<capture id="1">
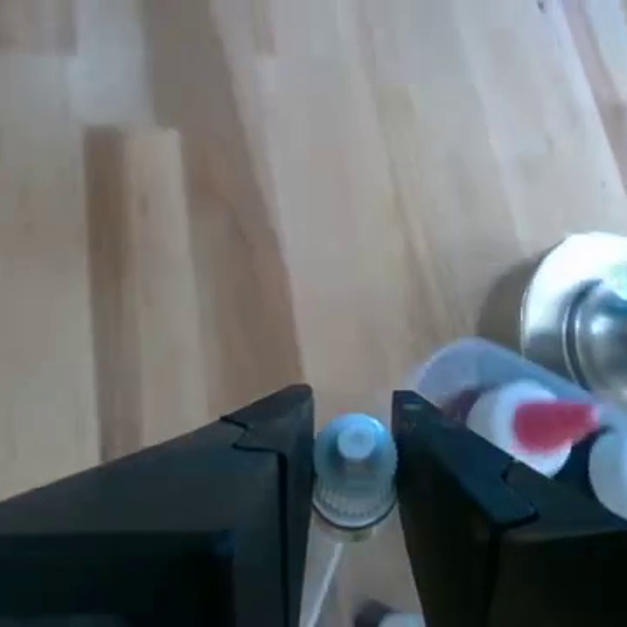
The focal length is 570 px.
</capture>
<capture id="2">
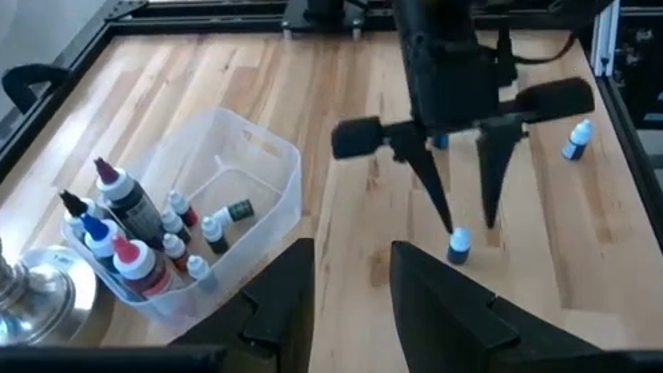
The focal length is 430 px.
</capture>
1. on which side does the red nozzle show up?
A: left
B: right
A
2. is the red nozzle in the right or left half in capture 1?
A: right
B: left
A
